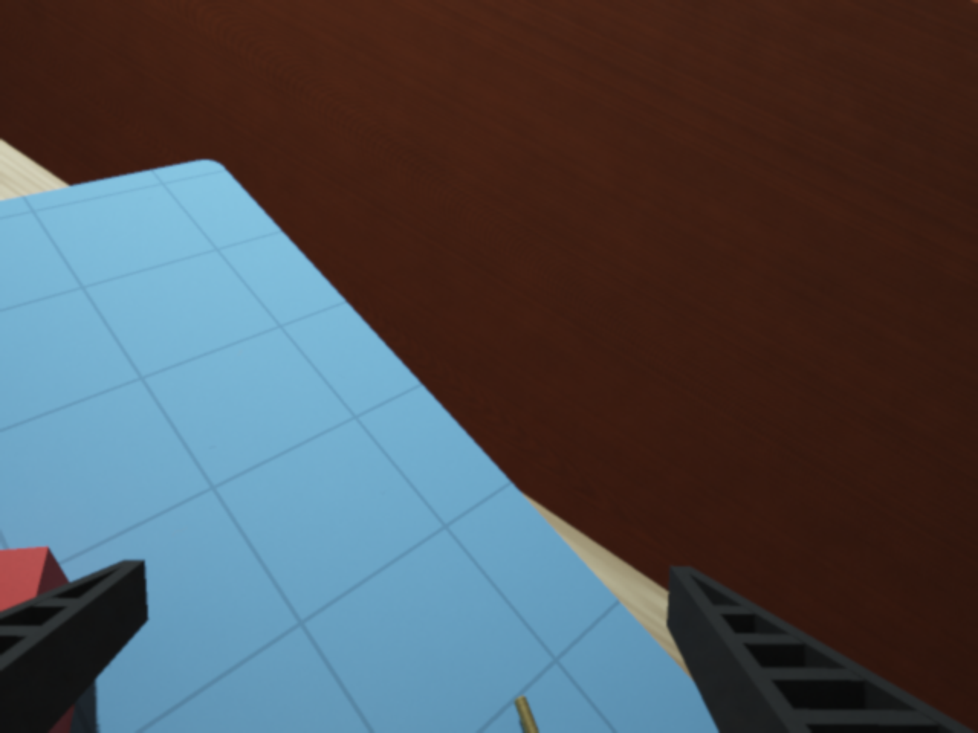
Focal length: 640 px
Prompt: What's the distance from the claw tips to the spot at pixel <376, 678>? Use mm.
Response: 80 millimeters.

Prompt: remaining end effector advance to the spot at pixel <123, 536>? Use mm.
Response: 73 millimeters.

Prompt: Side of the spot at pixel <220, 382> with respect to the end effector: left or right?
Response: Left.

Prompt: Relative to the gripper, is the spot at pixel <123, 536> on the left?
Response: Yes.

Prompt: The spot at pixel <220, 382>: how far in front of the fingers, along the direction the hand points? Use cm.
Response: 12.7 centimeters.

